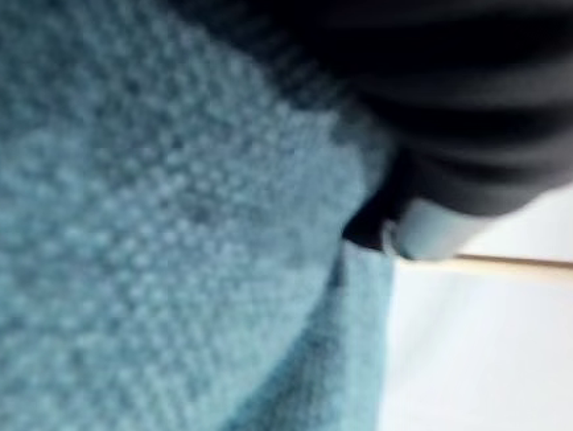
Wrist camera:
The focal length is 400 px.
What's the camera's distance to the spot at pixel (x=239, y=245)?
It's about 64 mm away.

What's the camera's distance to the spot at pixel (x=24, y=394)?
It's about 62 mm away.

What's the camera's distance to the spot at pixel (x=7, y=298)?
It's about 61 mm away.

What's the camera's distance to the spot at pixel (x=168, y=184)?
It's about 54 mm away.

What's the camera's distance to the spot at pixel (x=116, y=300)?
It's about 50 mm away.

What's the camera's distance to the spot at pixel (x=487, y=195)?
It's about 67 mm away.

